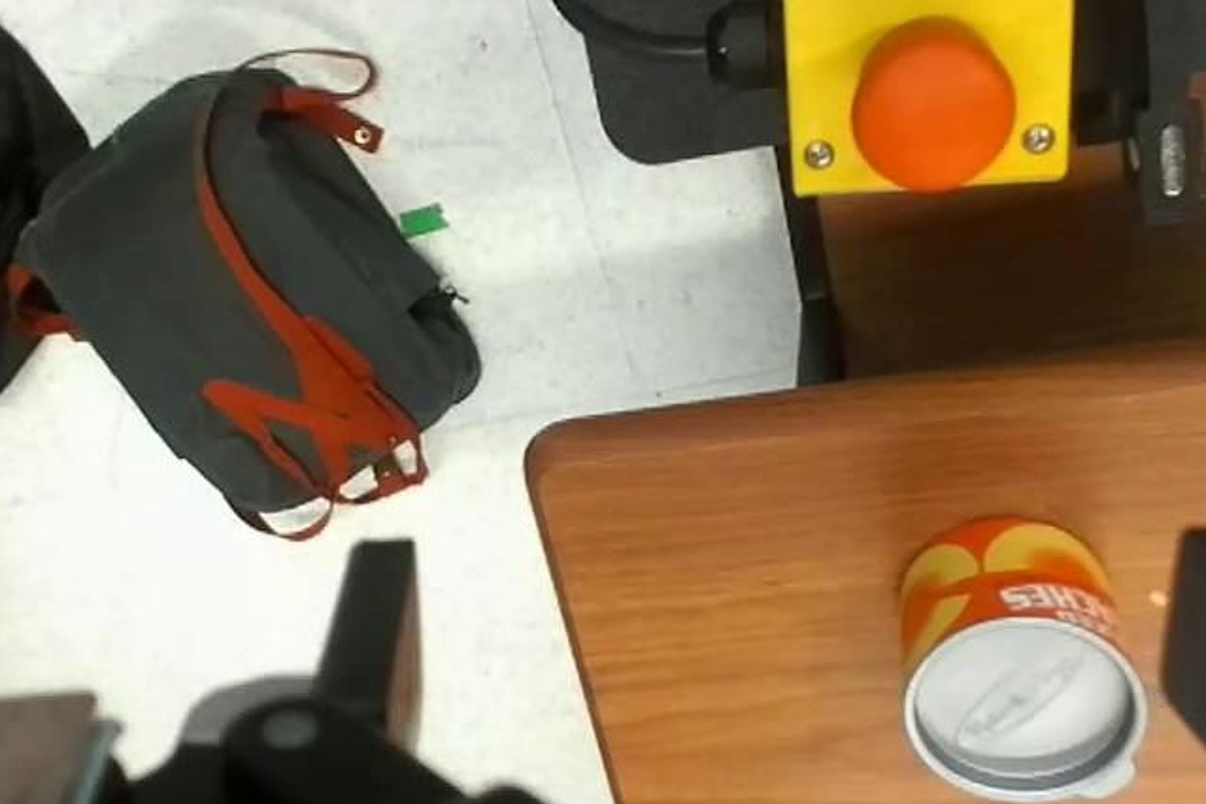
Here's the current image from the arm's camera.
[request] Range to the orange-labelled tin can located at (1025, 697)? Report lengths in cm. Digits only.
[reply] 40.8
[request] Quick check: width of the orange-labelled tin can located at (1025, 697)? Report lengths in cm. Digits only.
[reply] 6.1
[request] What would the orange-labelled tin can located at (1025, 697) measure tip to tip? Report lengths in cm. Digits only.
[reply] 8.6
